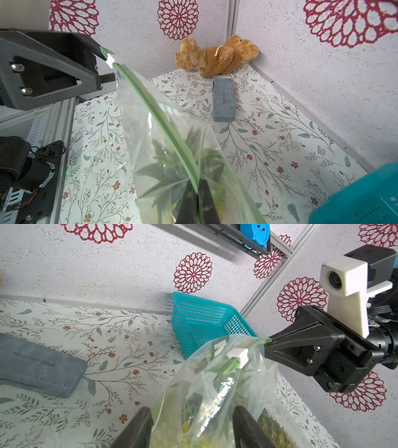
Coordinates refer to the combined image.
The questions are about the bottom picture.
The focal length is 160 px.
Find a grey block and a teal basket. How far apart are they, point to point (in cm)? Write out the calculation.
Grey block: pixel (27, 362), depth ≈ 28.2 cm
Teal basket: pixel (200, 320), depth ≈ 70.2 cm
Difference in the image plane ≈ 32.7 cm
Depth difference = 70.2 − 28.2 = 42.0 cm
Total distance = √(difference in the image plane² + depth difference²) = √(32.7² + 42.0²) = 53.2 cm
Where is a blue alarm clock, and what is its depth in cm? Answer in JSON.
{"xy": [254, 228], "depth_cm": 46.9}
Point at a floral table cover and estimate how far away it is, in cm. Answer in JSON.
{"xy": [52, 417], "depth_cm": 27.4}
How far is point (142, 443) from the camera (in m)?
0.080
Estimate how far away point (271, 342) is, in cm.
19.3
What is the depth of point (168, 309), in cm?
67.3
